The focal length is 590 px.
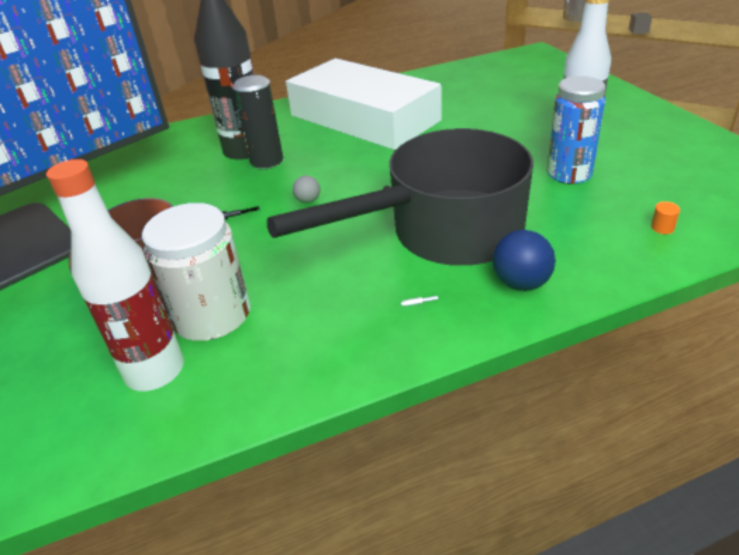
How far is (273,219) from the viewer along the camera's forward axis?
577 millimetres

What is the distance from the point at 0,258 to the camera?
0.763 meters

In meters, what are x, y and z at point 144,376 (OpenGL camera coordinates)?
(-0.216, -0.093, -0.576)

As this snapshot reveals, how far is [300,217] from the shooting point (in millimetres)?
590

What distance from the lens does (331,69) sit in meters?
1.038

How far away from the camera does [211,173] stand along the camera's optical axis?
35.91 inches

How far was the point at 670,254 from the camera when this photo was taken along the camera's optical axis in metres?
0.683

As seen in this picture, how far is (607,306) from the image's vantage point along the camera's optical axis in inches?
24.67

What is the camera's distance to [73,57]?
29.08 inches

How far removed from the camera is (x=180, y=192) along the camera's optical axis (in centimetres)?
87.6

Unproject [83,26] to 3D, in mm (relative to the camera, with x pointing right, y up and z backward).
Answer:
(-360, 317, -730)

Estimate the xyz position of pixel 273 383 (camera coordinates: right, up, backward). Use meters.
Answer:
(-0.093, -0.102, -0.583)
